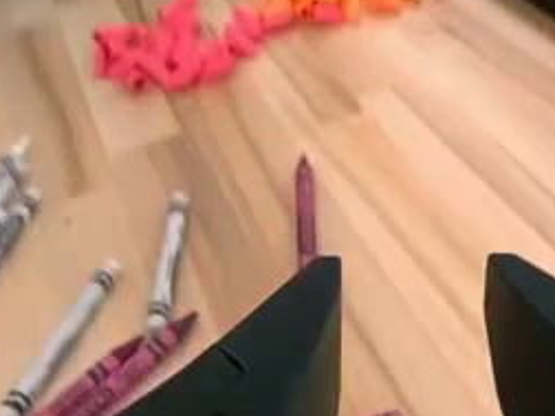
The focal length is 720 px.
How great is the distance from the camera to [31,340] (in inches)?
11.94

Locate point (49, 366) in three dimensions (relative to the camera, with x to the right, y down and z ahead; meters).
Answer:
(-0.085, 0.060, 0.286)

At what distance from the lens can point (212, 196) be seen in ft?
1.167

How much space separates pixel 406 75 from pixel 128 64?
170 millimetres

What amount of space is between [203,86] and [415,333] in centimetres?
21.6

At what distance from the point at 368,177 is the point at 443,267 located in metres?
0.069

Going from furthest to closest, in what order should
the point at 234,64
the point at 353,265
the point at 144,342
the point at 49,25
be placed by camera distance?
the point at 49,25, the point at 234,64, the point at 353,265, the point at 144,342

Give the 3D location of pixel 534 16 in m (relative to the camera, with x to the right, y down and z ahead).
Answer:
(0.171, -0.127, 0.451)

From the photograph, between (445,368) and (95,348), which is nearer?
(445,368)

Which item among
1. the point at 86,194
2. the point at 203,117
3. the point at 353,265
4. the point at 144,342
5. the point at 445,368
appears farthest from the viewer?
the point at 203,117

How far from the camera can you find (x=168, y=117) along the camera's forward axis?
410 millimetres

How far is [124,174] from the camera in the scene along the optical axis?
37.7 cm

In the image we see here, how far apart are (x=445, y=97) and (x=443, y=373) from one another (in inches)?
7.17

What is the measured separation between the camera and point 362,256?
315mm

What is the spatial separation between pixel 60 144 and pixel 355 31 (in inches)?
7.72

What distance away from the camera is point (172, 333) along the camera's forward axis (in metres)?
0.289

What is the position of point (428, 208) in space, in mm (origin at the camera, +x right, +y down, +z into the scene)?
(72, 0, 332)

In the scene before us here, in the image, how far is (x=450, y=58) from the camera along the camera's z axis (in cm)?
42.4

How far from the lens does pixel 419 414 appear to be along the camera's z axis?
0.836 ft

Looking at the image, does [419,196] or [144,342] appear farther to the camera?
[419,196]

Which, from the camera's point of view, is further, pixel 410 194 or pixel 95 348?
pixel 410 194

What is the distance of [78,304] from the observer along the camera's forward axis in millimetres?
306

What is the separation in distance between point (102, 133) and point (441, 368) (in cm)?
23.4
